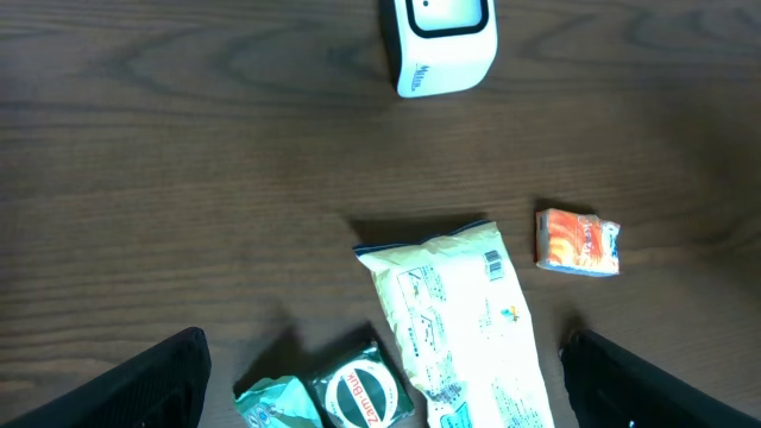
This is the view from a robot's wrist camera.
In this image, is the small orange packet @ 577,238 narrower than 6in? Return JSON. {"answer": true}
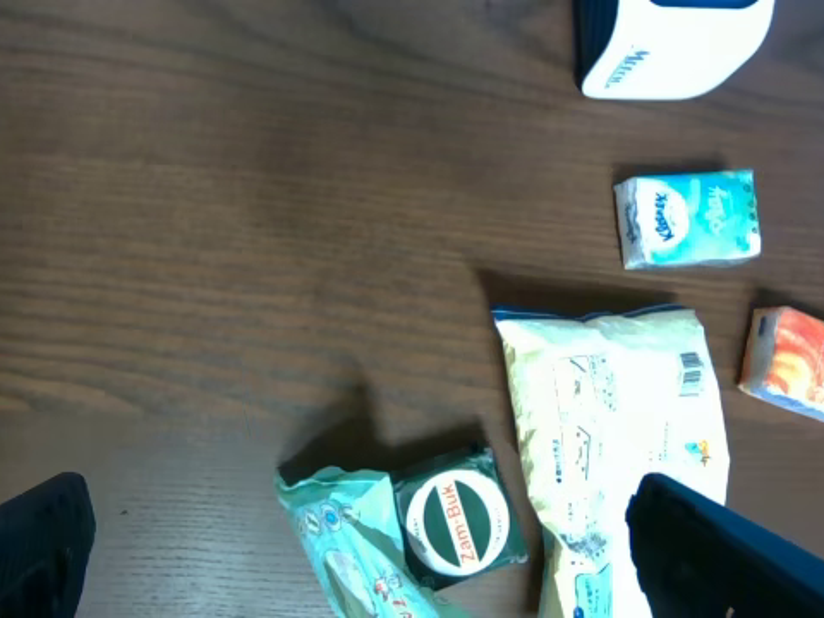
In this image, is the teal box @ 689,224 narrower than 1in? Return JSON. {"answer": false}
